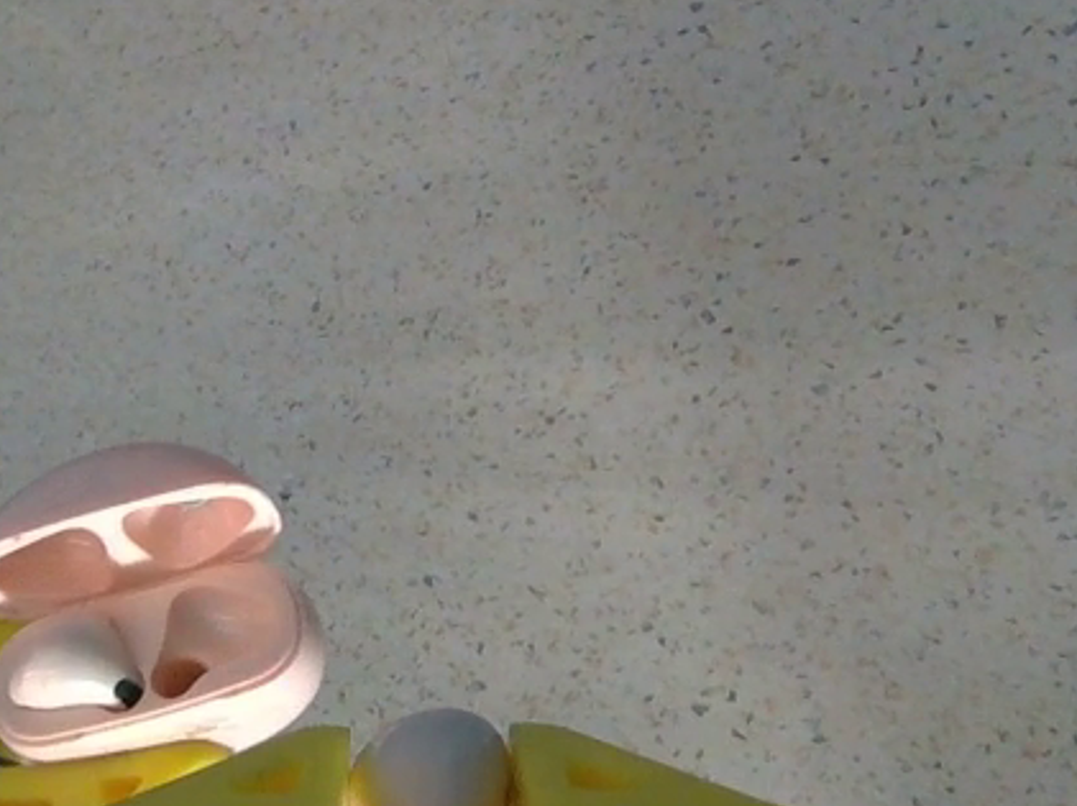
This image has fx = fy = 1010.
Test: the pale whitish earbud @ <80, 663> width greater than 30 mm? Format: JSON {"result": false}
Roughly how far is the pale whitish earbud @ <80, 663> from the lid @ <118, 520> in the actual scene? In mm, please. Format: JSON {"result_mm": 21}
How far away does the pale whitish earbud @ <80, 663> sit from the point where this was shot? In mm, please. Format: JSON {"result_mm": 141}
